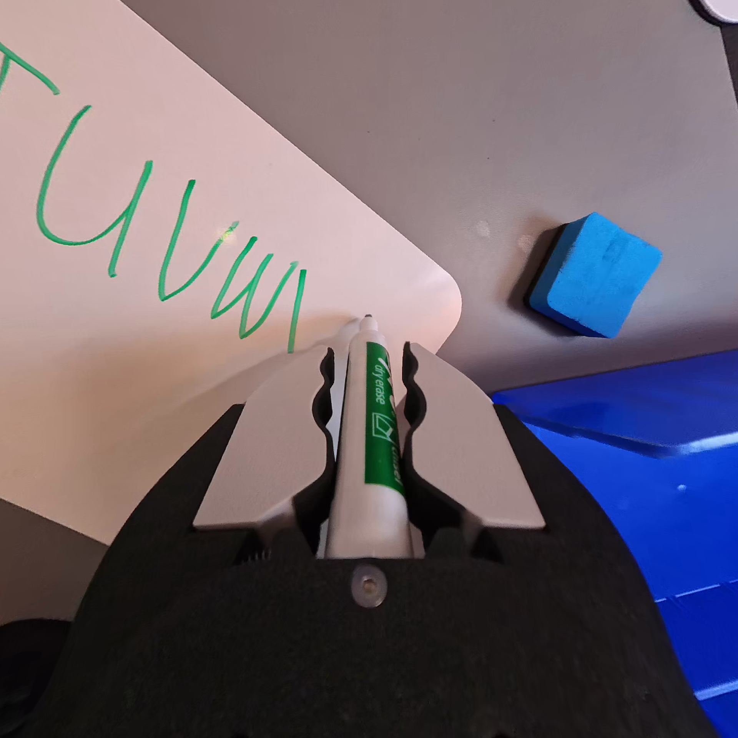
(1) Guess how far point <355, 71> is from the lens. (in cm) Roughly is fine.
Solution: Depth: 14 cm.
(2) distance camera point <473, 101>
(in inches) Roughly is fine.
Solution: 6 in or so.
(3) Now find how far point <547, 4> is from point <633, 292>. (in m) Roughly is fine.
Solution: Close to 0.15 m.
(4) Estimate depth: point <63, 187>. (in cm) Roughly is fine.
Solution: 14 cm or so.
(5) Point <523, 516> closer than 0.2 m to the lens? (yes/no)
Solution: yes
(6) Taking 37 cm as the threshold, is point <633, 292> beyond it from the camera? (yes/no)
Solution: no
